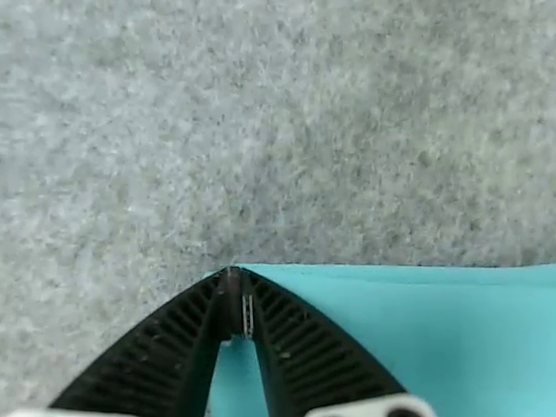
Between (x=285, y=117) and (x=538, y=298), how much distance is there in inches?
3.54

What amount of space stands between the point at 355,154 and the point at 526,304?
66 millimetres

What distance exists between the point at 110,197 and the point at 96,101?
2.5 centimetres

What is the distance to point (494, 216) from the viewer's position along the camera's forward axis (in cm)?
13.9

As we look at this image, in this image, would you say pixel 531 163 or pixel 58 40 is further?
pixel 531 163

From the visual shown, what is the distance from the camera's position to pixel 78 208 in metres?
0.118

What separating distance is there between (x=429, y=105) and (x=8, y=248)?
122 mm

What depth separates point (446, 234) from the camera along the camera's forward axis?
136mm

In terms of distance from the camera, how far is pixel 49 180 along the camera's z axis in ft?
0.383

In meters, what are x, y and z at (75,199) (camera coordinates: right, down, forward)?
(-0.054, -0.003, 0.118)

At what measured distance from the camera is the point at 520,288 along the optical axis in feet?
0.443

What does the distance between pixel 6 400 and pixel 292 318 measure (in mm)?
81

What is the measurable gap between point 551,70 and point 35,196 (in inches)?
5.97

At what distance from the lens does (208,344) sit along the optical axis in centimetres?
10.4

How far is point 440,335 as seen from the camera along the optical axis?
132 mm

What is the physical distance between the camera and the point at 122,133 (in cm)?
11.9

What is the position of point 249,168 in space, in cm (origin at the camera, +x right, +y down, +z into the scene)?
(-0.8, -1.1, 12.5)

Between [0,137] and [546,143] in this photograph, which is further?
[546,143]

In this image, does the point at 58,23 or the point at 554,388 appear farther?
the point at 554,388

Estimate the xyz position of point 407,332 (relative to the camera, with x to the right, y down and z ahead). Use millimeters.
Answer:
(37, 35, 131)

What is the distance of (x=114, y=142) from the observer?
11.9cm
